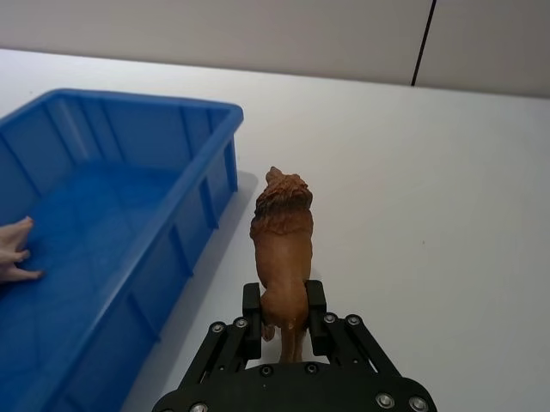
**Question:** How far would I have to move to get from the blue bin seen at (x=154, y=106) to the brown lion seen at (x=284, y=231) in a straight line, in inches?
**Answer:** About 6.8 inches.

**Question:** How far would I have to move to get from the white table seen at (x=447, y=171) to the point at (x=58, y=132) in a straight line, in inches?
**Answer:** About 13.8 inches.

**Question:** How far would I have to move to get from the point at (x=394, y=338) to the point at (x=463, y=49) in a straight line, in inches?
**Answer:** About 14.7 inches.

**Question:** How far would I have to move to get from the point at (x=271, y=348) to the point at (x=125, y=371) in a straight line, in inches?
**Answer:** About 3.0 inches.

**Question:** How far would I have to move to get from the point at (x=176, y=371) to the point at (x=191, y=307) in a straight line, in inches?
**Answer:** About 1.5 inches.

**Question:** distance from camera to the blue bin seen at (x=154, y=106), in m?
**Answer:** 0.274 metres.

